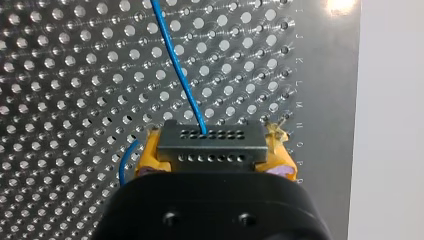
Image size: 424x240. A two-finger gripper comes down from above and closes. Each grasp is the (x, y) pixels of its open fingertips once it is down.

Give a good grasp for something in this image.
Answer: [[155, 52], [185, 33]]

